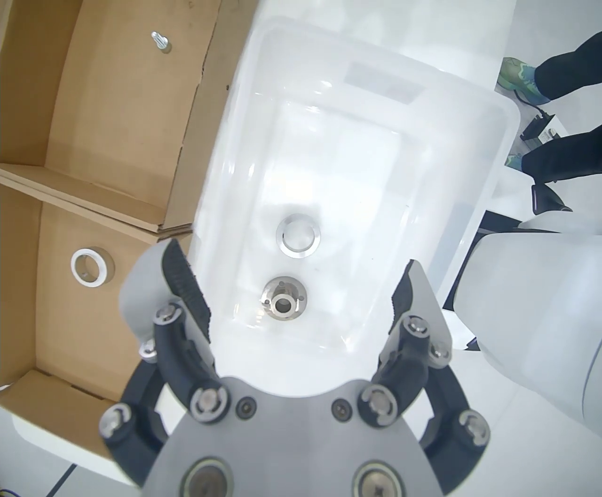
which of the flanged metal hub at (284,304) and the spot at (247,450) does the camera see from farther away I'd go with the flanged metal hub at (284,304).
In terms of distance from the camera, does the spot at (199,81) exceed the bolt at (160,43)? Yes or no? No.
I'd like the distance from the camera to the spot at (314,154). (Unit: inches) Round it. Somewhere near 10 in.
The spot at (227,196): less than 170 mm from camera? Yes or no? No.
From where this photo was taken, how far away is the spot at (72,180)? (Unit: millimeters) 240 mm, roughly.
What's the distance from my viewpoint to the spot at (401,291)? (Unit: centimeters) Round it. The depth is 11 cm.
